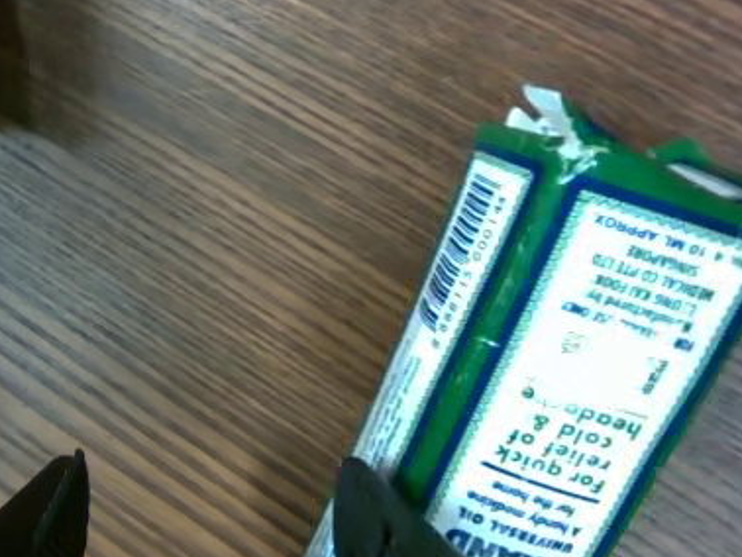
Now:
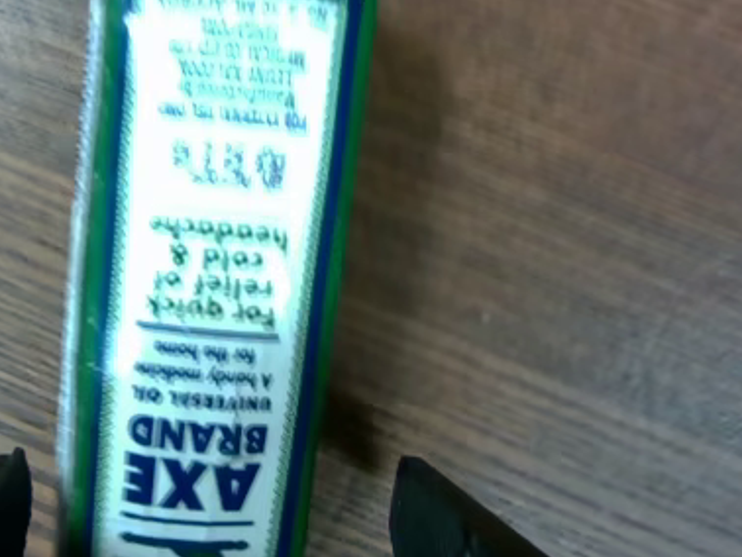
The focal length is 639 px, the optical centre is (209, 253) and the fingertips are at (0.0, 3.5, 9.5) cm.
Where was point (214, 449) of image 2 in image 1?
out of view
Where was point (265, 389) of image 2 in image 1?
[572, 537]
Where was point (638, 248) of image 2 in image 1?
out of view
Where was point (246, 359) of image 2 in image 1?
[566, 513]
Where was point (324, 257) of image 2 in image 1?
[660, 449]
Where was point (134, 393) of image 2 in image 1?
[460, 512]
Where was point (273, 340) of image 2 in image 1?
[594, 503]
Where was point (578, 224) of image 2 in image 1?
out of view
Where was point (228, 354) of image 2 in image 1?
[553, 505]
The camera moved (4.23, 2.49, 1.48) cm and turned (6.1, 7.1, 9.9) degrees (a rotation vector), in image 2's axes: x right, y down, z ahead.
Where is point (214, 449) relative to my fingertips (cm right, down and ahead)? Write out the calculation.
In image 1: out of view, so can't triangulate
Depth by eye ≈ 7.8 cm
Right of the camera = (x − centre x) × depth / focal length = (214 − 209) × 7.8 / 639 = 0.1 cm
Down from the camera = (y − centre y) × depth / focal length = (449 − 253) × 7.8 / 639 = 2.4 cm
Offset = (right, down, depth) − fingertips = (0.1, 2.4, 7.8) − (0.0, 3.5, 9.5) = (0.1, -1.1, -1.7) cm
Between the fingers? maybe
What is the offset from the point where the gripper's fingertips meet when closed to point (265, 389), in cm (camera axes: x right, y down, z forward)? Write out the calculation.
In image 1: (572, 537)
Lens distortion: small
Without the rotation = (572, 537) rotated by (-6.1, -7.1, -9.9) degrees = (535, 540)
Parallax in x = 535 − 265 = 270 px
Pixels from centre = 535 − 209 = 326 px
Depth = (focal length × move right − pixels from centre × move ahead) / parallax = (639 × 4.23 − 326 × 1.48) / 270 = (2702.97 − 482.48) / 270 = 2220.49 / 270 = 8.2 cm
Right of the camera = (x − centre x) × depth / focal length = (265 − 209) × 8.2 / 639 = 0.7 cm
Down from the camera = (y − centre y) × depth / focal length = (389 − 253) × 8.2 / 639 = 1.7 cm
Offset = (right, down, depth) − fingertips = (0.7, 1.7, 8.2) − (0.0, 3.5, 9.5) = (0.7, -1.8, -1.3) cm
Between the fingers? no
